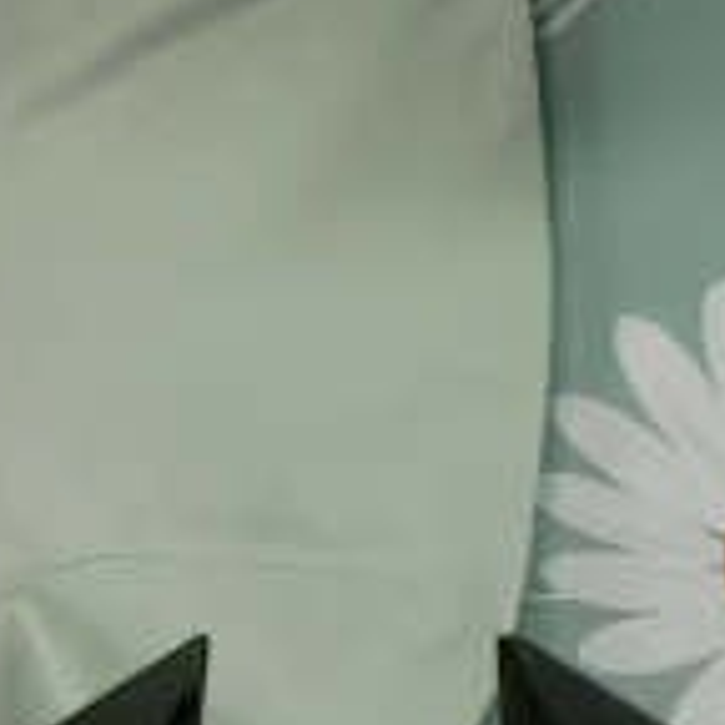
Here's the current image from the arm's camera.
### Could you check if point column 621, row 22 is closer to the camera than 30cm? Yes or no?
yes

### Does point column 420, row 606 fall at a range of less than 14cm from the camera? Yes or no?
no

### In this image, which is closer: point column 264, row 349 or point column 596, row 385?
point column 596, row 385

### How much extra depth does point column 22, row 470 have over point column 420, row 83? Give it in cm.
about 10cm

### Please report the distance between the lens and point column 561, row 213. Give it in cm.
about 22cm

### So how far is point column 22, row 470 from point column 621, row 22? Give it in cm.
about 21cm

